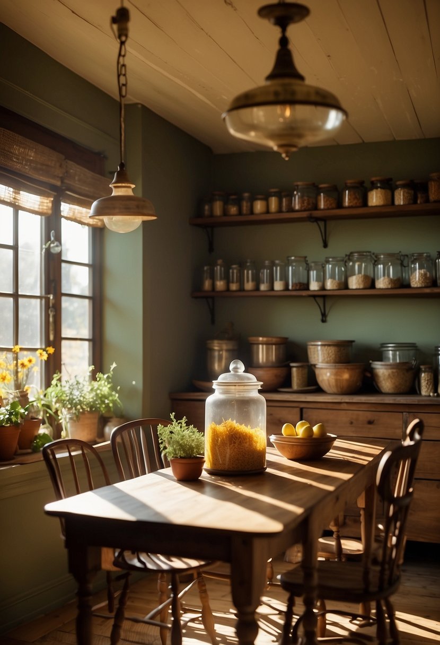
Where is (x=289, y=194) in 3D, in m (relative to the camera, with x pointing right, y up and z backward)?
(0.46, 0.86, -4.63)

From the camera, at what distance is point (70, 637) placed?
9.87 feet

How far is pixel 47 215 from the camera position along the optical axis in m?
3.50

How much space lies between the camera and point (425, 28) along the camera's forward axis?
2982 mm

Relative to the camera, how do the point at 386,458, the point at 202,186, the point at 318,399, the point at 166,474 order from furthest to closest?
the point at 202,186 → the point at 318,399 → the point at 166,474 → the point at 386,458

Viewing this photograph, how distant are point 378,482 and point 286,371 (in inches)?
95.1

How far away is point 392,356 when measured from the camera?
437 centimetres

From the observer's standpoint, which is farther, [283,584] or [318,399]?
[318,399]

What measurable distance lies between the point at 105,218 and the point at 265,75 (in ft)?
4.95

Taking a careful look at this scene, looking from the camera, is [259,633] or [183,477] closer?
[183,477]

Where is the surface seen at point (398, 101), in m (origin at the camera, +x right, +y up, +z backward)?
(1.01, 1.25, -3.91)

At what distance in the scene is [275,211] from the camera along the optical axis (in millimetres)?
4641

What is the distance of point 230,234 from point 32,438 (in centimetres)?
233

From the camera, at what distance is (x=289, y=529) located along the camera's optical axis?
188 cm

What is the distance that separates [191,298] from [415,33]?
232cm

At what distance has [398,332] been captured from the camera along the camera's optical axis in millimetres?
4613

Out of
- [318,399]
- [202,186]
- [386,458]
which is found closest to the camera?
[386,458]

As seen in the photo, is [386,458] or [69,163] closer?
[386,458]

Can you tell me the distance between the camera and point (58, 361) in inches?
144

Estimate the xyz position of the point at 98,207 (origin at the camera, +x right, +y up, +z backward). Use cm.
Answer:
(-43, 41, -246)

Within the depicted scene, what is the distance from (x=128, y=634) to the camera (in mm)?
3111

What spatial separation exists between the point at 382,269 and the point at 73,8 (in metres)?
2.43

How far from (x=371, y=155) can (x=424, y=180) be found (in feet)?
1.65
